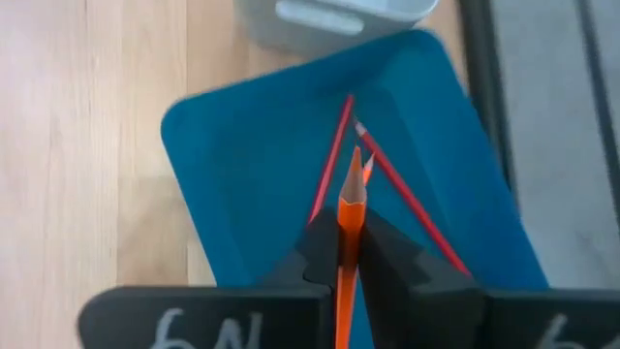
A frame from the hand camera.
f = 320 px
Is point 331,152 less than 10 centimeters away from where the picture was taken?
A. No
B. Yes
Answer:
A. No
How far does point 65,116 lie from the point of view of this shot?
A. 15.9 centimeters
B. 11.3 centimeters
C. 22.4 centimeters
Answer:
C. 22.4 centimeters
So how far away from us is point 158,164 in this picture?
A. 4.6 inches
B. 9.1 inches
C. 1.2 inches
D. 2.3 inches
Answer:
B. 9.1 inches
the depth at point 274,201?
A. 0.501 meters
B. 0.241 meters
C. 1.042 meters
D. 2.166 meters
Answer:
B. 0.241 meters
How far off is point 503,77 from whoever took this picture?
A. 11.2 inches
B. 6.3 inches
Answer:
A. 11.2 inches
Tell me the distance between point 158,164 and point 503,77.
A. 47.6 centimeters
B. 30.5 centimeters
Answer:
B. 30.5 centimeters
